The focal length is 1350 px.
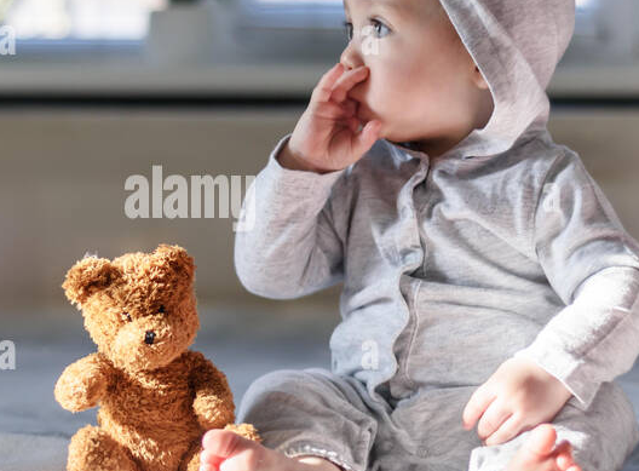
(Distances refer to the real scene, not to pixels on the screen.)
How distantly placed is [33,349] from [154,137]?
375 millimetres

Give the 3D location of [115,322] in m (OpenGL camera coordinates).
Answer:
(-0.16, -0.07, -1.06)

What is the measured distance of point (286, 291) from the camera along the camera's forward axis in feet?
4.19

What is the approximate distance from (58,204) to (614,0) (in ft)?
3.53

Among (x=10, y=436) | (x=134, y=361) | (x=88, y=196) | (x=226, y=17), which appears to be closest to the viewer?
(x=134, y=361)

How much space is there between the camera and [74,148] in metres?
2.00

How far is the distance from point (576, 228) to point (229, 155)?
92cm

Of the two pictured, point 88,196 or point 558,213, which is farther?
point 88,196

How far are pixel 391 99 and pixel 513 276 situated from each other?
193 millimetres

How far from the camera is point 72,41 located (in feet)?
7.82

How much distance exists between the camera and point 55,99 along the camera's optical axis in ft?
7.19

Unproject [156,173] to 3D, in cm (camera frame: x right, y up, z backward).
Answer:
(-24, 9, -201)

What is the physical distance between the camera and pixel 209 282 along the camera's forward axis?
6.54 ft

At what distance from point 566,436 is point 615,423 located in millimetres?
77

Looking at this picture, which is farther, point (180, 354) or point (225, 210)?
point (225, 210)

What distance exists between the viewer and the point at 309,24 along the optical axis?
7.91ft

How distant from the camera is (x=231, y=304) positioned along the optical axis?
1997 mm

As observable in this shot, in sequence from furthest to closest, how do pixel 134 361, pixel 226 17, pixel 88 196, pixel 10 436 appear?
pixel 226 17
pixel 88 196
pixel 10 436
pixel 134 361

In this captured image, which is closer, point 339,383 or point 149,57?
point 339,383

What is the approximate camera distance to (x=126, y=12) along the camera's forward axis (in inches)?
94.0

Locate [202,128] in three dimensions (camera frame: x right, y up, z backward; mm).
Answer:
(-174, 159, -2015)

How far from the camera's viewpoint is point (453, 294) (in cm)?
121

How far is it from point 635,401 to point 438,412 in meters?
0.42
